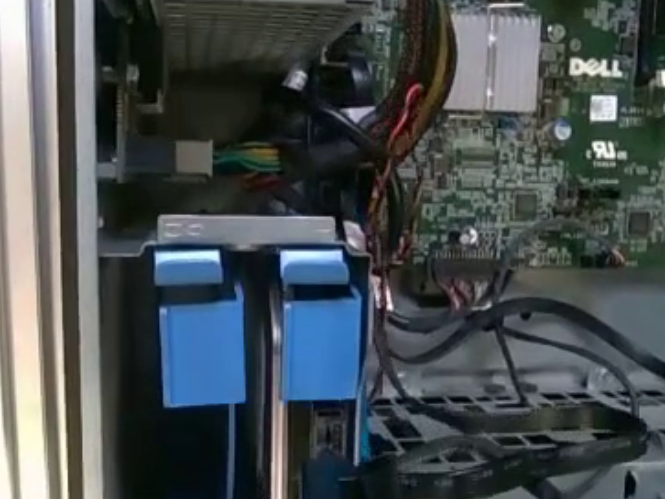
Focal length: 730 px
- From this vantage point, how far off is the point at (94, 305), in inches? Roughly is fine. Return JSON.
- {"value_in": 6}
- How far from the camera would you say the point at (515, 11) is, in inches? Roughly is fine. Return JSON.
- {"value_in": 13}
- For the log: distance between the point at (515, 11) and the point at (94, 305), in inches? Roughly is fine. Return JSON.
- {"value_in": 10}
- How far into the scene is the point at (198, 8), counting from the camera, in inches? Roughly is fine. Return JSON.
- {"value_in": 7}
- Which one's further back, the point at (43, 321) or the point at (328, 340)? Return JSON.
- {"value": "point at (43, 321)"}
- What distance separates the point at (623, 99) from the camera, in inches? Roughly is fine. Return JSON.
- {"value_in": 14}
